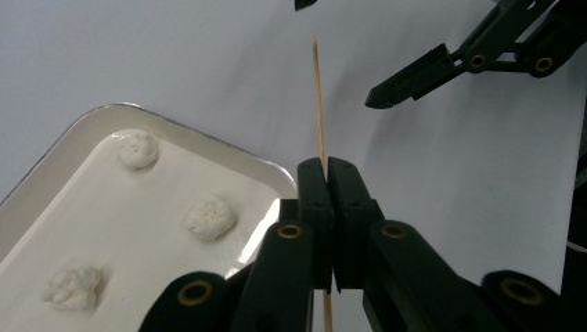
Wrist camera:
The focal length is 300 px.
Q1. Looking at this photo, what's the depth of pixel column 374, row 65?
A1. ~20.7cm

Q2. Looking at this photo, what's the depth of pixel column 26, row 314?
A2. ~15.3cm

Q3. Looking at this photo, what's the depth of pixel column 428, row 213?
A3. ~16.5cm

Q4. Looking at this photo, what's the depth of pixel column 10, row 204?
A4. ~16.1cm

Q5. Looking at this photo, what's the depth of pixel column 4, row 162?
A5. ~19.1cm

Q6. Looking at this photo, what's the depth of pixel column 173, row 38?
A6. ~22.9cm

